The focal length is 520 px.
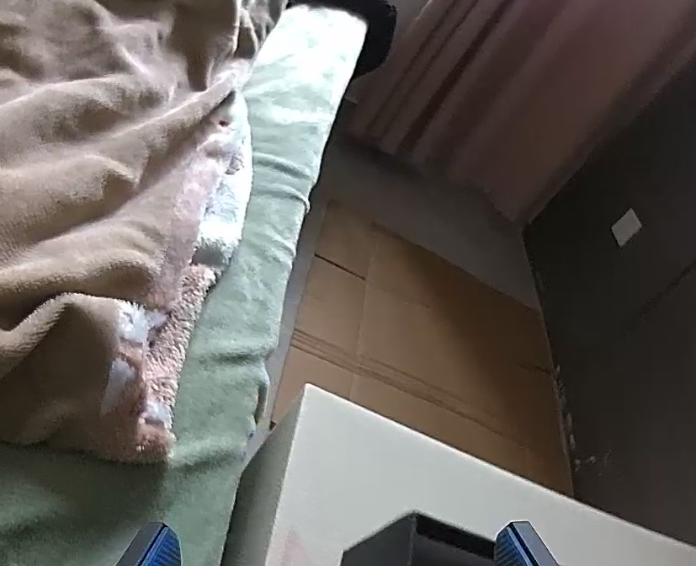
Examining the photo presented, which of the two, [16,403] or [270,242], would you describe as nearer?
[16,403]

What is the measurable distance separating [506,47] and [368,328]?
2.926 ft

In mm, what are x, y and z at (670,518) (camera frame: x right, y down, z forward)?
(585, 385, 723)

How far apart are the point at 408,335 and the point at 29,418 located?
0.92 metres

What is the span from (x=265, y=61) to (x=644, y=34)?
1175 mm

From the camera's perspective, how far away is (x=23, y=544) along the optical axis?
15.2 centimetres

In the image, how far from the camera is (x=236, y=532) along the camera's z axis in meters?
0.23

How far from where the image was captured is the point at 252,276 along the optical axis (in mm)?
333

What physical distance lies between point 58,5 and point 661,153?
1.38m

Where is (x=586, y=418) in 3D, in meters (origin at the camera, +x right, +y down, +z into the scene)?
(0.544, 0.285, 1.060)

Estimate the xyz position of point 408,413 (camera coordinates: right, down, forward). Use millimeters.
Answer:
(111, 235, 916)

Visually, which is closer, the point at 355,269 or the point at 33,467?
the point at 33,467

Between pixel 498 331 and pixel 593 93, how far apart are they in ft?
2.51

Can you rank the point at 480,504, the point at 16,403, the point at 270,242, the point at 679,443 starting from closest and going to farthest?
the point at 16,403 < the point at 480,504 < the point at 270,242 < the point at 679,443

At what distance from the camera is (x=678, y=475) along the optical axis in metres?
0.76

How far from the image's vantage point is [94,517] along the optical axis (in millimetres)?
176

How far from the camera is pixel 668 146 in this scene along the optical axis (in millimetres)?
1173

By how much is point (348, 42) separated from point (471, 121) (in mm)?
723

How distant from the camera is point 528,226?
169.4 centimetres

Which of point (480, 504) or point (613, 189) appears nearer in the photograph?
point (480, 504)

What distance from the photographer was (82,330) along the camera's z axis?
0.19 m

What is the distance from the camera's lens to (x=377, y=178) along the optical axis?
4.794 ft

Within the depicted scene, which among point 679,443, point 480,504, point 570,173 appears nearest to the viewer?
point 480,504
